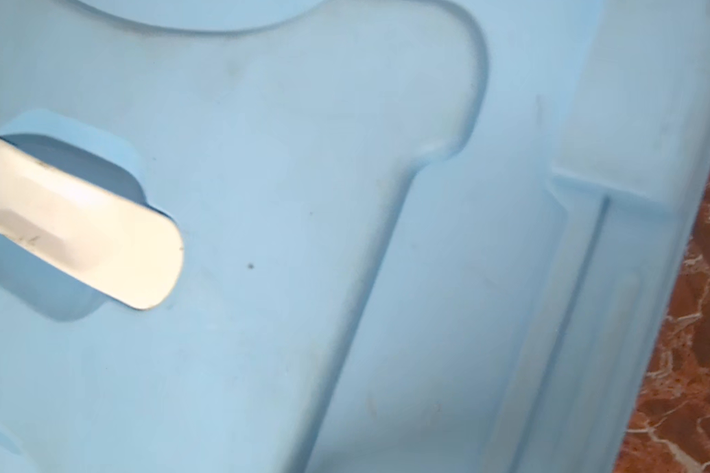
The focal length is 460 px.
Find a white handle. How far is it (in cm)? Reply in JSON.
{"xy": [66, 219], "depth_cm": 13.8}
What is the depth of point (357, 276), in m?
0.105
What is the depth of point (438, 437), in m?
0.092
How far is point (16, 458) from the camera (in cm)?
13.7
